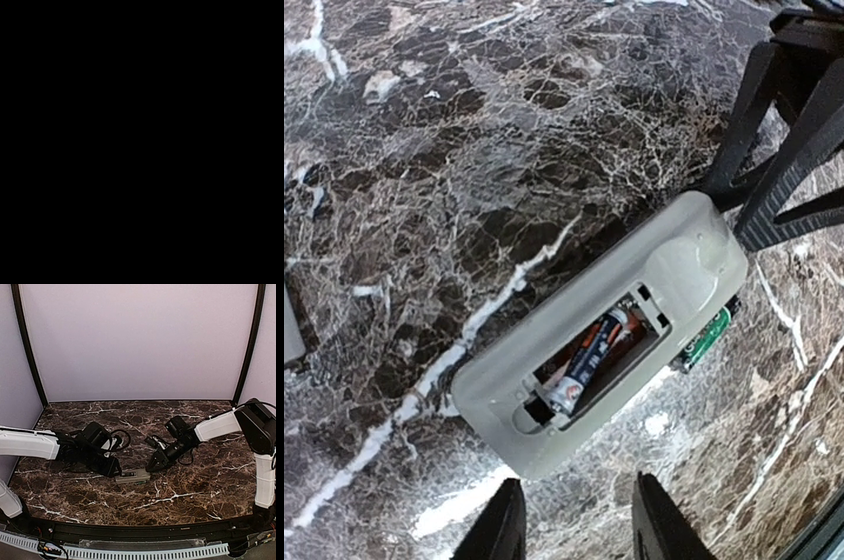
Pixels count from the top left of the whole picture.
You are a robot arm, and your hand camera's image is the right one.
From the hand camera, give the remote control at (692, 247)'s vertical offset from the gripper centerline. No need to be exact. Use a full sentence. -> Looking through the wrist camera, the vertical separation between the gripper's forward line and the remote control at (692, 247) is 4 cm up.
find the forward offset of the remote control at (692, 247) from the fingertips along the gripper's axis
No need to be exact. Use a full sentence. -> The fingertips would come level with the remote control at (692, 247) after a forward move of 8 cm.
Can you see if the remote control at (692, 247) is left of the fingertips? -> no
